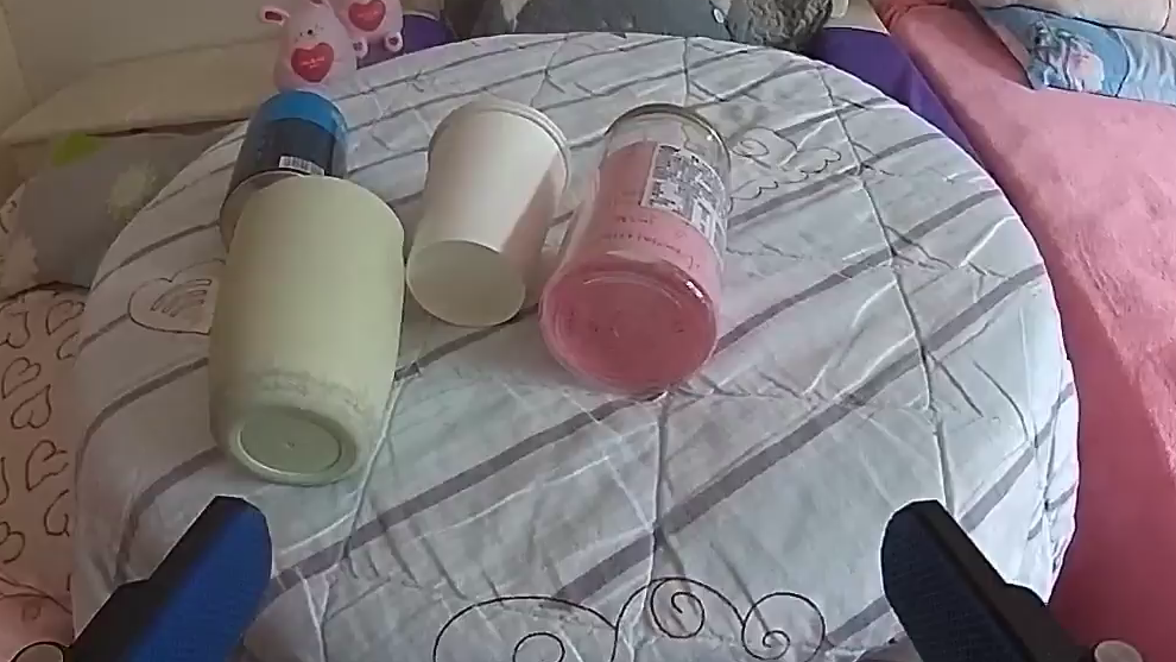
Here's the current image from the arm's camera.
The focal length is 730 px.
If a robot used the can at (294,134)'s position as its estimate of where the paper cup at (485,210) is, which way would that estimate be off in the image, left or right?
left
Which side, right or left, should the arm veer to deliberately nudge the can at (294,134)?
left
